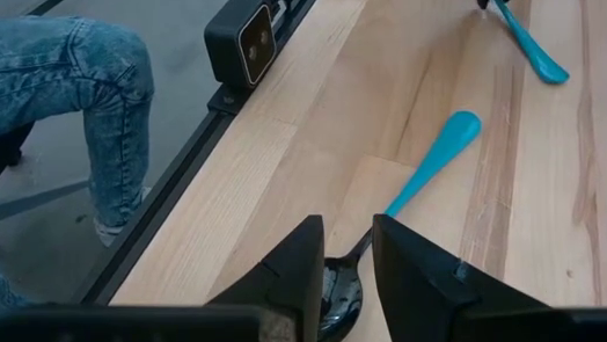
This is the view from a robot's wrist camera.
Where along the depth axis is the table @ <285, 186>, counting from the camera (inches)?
9.1in
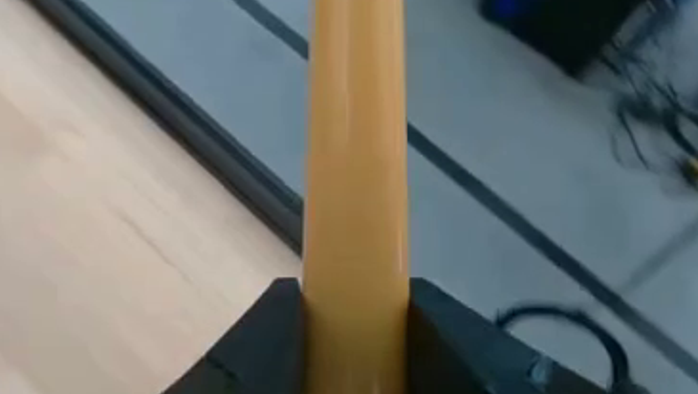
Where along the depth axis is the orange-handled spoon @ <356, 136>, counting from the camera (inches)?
3.7in
